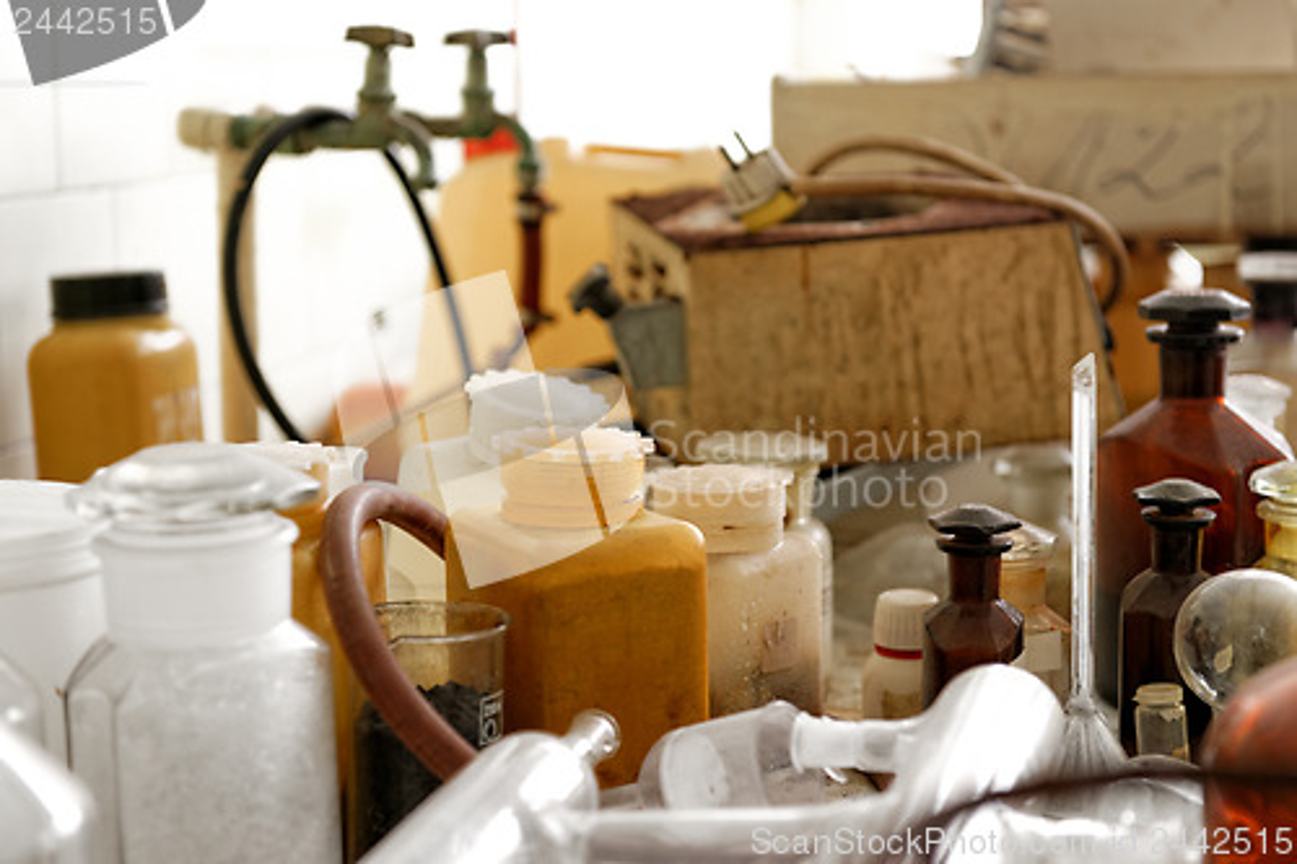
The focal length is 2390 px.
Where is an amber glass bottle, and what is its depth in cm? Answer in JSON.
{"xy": [1163, 600], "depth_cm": 117.7}
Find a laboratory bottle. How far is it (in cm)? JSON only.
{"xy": [1178, 450], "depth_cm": 124.8}
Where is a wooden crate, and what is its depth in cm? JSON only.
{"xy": [867, 325], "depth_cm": 150.3}
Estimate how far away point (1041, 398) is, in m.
1.523
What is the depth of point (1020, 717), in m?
0.966
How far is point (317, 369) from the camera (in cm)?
184.9
